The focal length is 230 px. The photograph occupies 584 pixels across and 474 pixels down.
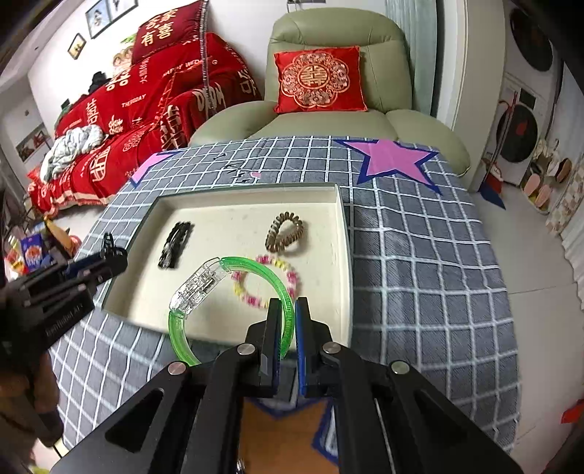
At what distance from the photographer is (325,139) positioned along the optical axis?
1.420ft

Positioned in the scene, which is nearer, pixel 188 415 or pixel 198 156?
pixel 188 415

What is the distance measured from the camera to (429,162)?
0.36 meters

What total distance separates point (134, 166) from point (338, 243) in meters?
1.24

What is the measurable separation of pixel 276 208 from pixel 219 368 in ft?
0.87

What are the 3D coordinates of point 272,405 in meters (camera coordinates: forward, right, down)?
(0.166, -0.012, 0.141)

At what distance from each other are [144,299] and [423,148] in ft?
1.91

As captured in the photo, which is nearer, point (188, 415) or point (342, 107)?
point (188, 415)

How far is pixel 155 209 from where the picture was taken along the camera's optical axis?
320mm

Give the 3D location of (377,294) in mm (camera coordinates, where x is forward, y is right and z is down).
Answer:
(220, 97, 48)

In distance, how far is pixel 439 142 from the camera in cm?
50.5

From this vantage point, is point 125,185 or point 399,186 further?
point 125,185

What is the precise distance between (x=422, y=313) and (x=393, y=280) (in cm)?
5.0

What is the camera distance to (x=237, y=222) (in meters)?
0.30

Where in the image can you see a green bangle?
[234, 284]

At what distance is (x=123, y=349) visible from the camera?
8.04 inches

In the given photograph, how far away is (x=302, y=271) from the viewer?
24.7 cm

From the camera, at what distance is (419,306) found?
0.20m
